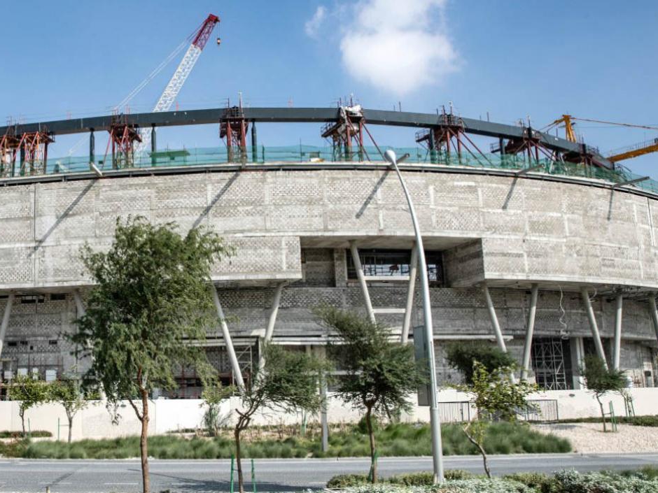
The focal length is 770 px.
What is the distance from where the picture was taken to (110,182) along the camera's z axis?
4347cm

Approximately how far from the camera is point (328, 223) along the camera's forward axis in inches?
1699

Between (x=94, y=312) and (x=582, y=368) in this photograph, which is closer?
(x=94, y=312)

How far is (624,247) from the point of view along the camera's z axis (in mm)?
49764

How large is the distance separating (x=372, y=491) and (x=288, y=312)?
32.2m

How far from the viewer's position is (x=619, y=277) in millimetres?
48948

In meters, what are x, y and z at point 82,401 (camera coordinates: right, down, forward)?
(-10.80, 6.79, 33.17)

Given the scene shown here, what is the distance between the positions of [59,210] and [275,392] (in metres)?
27.0

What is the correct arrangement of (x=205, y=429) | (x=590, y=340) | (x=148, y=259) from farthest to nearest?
(x=590, y=340)
(x=205, y=429)
(x=148, y=259)

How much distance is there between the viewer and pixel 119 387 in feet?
58.4

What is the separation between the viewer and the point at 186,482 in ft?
72.4

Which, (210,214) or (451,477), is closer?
(451,477)

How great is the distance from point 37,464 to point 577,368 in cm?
3790

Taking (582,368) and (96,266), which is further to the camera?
(582,368)

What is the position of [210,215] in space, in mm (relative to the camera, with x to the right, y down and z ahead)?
(-6650, -1766, 42711)

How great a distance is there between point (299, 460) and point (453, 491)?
1341 centimetres

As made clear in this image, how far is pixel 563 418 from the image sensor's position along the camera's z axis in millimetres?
40947

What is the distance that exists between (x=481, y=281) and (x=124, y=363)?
104 ft

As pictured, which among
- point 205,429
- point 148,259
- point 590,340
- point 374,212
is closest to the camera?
point 148,259

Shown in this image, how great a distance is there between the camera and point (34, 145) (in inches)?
1928

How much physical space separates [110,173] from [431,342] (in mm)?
31146

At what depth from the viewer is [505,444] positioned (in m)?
30.2

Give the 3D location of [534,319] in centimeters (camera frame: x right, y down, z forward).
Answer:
(1324, 475, 5029)
